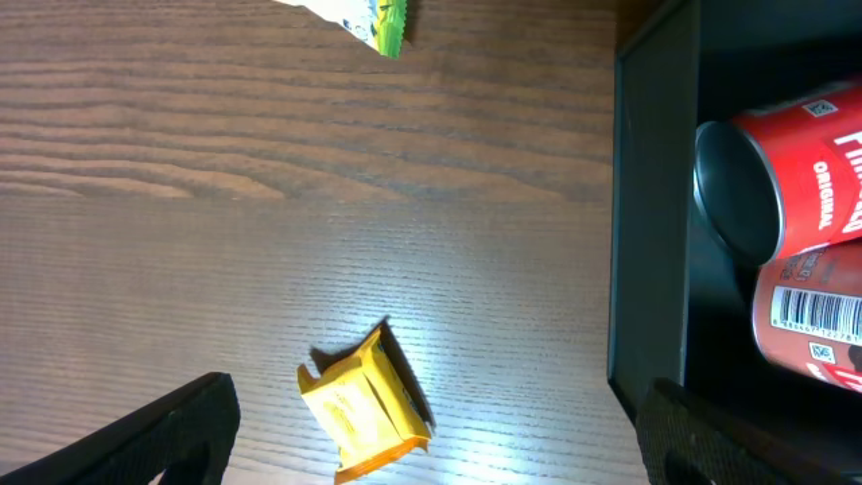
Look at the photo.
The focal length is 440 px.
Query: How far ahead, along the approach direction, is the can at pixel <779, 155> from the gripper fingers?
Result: 9.2 cm
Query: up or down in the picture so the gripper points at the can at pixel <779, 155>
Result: Up
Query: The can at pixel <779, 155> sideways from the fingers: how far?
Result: 13.2 cm to the right
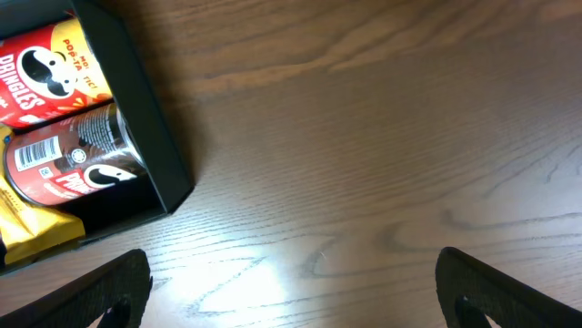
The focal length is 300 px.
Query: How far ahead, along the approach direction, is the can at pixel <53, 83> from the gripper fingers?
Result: 15.3 cm
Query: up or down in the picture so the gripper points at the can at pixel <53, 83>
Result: Up
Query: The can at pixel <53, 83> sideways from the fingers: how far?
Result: 17.9 cm to the left
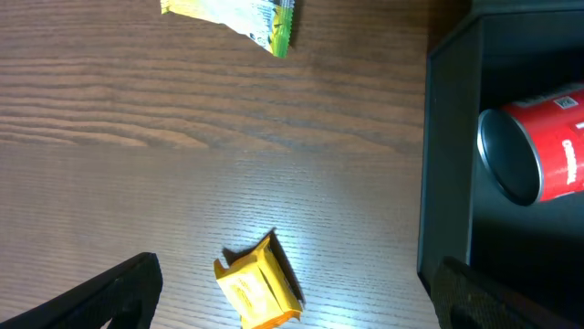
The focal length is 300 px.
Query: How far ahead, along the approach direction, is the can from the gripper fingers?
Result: 8.4 cm
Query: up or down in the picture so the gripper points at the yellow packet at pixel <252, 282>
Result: Down
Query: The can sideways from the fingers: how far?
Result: 13.4 cm to the right
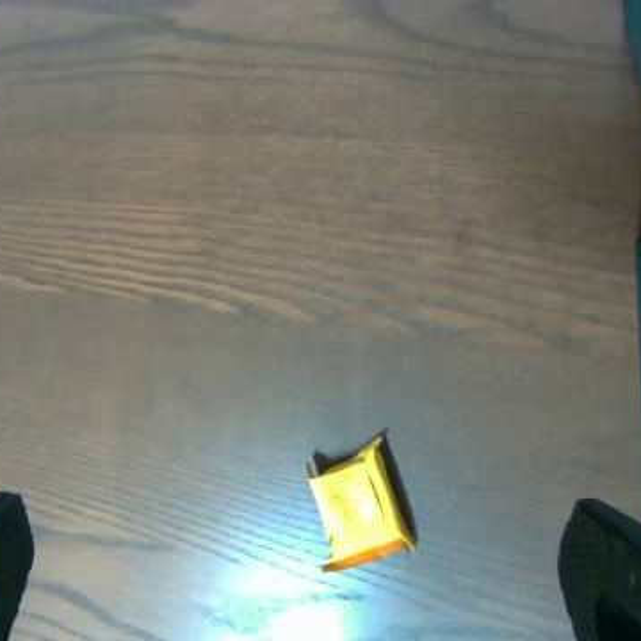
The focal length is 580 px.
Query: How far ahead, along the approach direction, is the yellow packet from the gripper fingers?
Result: 20.5 cm
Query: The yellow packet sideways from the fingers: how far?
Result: 4.7 cm to the right
